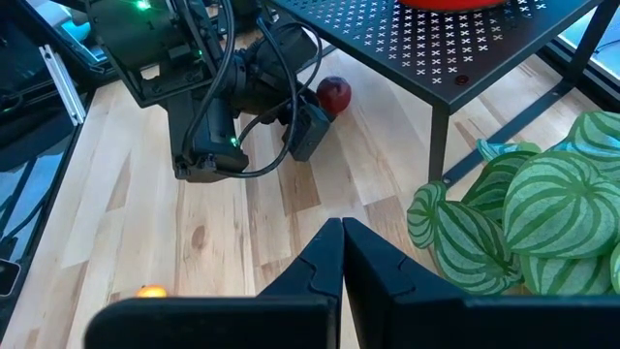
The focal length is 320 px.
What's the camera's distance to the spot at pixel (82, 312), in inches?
The spot at pixel (82, 312) sits about 14 inches away.
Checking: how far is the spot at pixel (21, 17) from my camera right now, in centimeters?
The spot at pixel (21, 17) sits about 55 centimeters away.
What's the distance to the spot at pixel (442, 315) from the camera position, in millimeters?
40 millimeters, roughly.
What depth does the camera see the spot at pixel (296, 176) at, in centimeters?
About 39 centimeters from the camera.
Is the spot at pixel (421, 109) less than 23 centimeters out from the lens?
no
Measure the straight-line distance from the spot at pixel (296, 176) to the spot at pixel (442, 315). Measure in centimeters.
The distance is about 35 centimeters.
